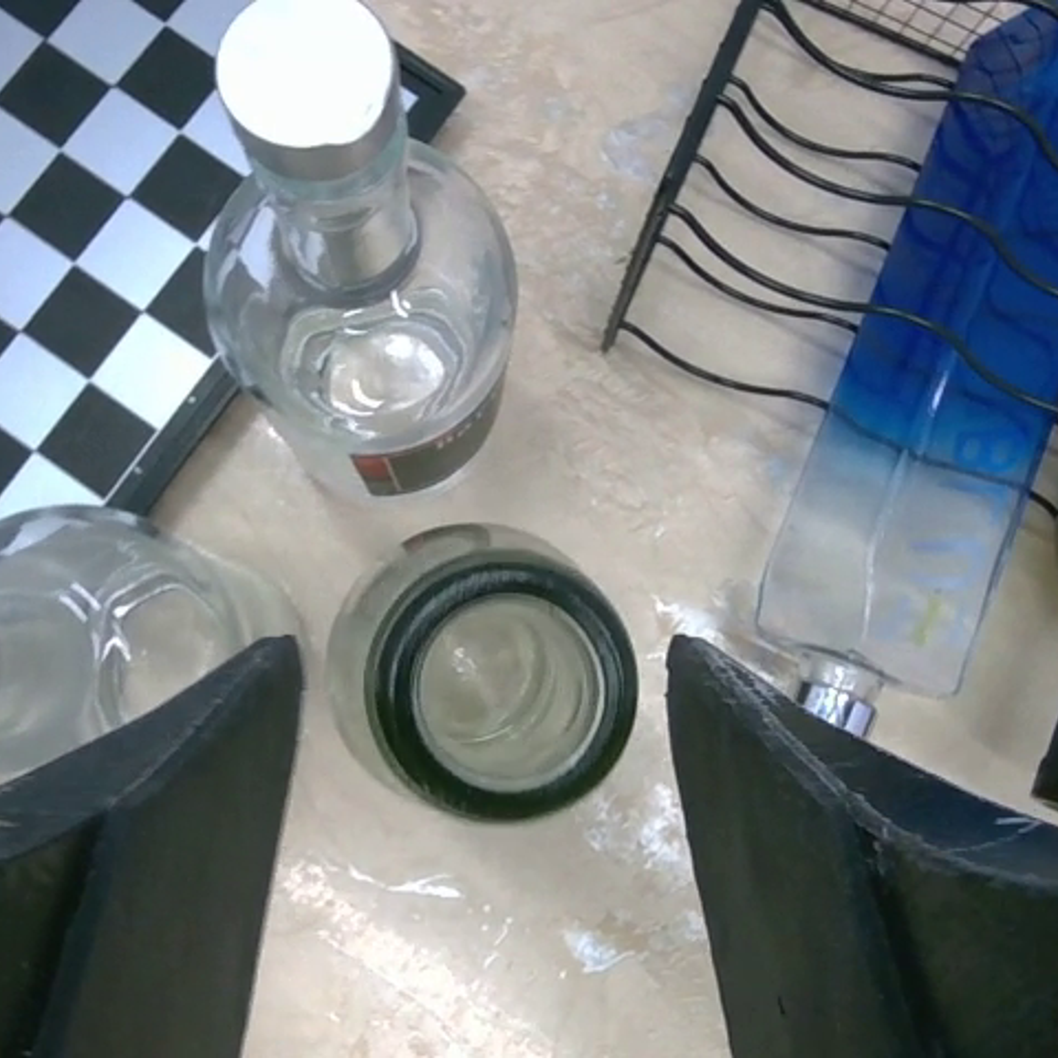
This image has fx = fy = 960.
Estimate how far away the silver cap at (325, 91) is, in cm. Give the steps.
True span ~ 3.2 cm
Edges: (219, 91), (397, 91)
Span in pixels = 397 - 219 = 178 px
Distance = focal length * true span / span in pixels = 960 * 3.2 / 178 = 17.3 cm
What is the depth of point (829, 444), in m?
0.370
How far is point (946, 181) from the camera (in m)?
0.383
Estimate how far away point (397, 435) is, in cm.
28.6
